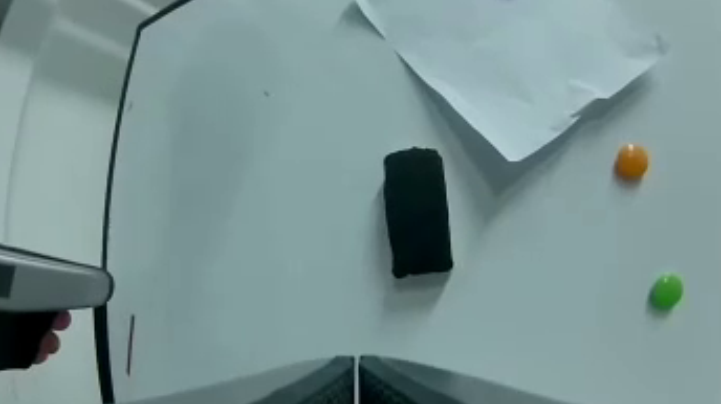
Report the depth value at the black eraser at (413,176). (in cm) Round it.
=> Approximately 27 cm.
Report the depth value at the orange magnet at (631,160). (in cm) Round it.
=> Approximately 22 cm.
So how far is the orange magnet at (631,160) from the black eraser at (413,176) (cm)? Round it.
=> Estimated: 20 cm.
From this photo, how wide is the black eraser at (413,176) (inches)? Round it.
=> My estimate is 2 in.
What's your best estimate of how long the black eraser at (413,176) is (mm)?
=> About 108 mm.
